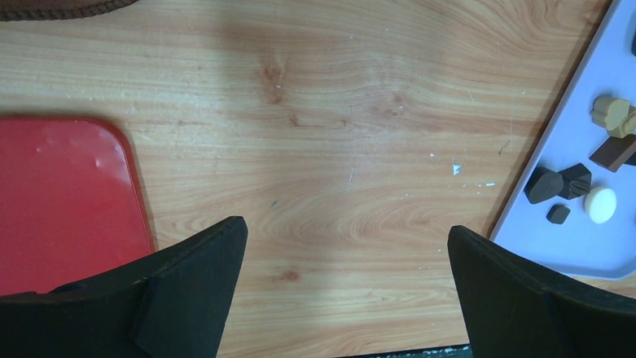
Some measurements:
> To slide the red tray at <71, 217> toward the centre of the photo, which side of it should I push, right or left?
left
> If you were aiming the camera, would you swing it right or left to put the lavender tray at <581, 248> dead centre?
right
> After a quarter turn to the left, which edge would the red tray at <71, 217> be closer to, the bottom or top?
bottom
> If you had to point to where the lavender tray at <581, 248> is, would you point right or left of centre?
right
